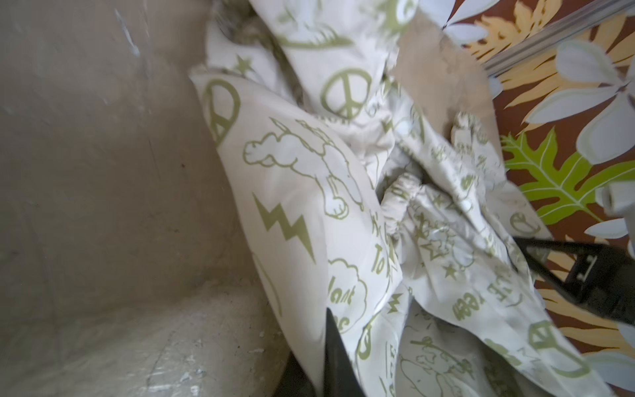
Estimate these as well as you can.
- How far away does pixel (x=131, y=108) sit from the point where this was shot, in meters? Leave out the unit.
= 0.128
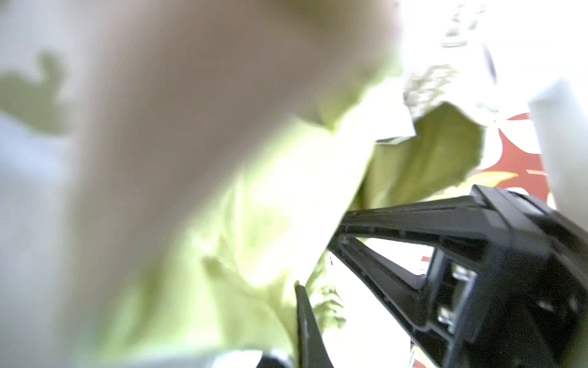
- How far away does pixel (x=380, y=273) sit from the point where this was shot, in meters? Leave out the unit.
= 0.109
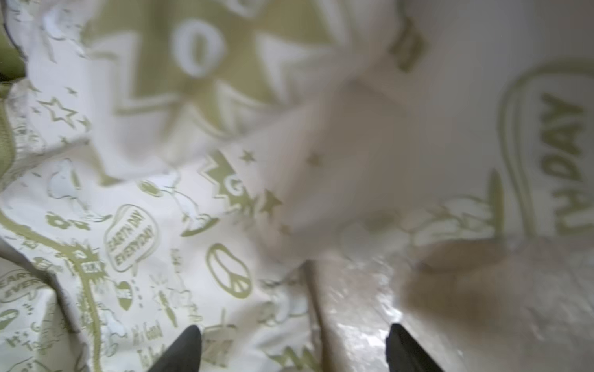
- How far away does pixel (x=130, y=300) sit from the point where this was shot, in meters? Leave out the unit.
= 0.201
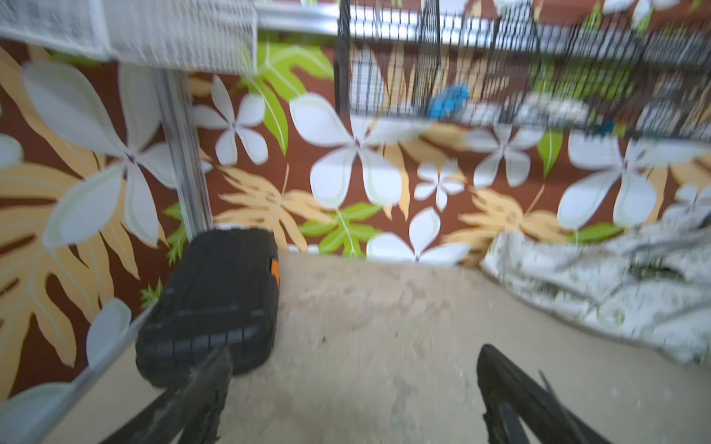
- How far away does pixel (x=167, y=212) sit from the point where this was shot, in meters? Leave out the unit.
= 0.455
